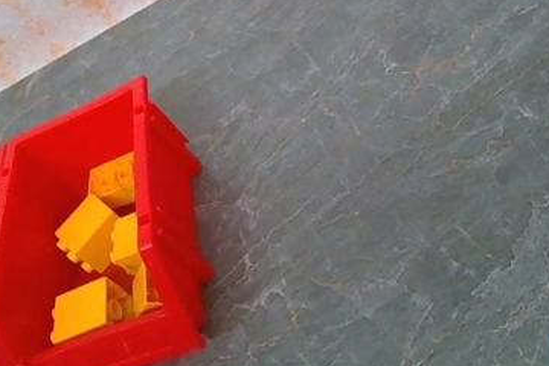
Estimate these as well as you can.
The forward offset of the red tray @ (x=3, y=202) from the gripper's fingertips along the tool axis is 0.260 m.
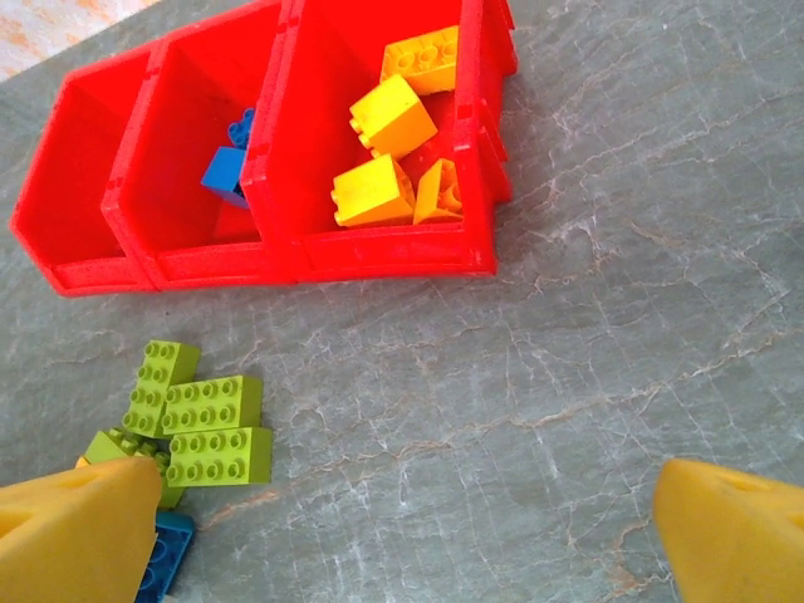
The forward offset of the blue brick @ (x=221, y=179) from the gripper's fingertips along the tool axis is 0.273 m.
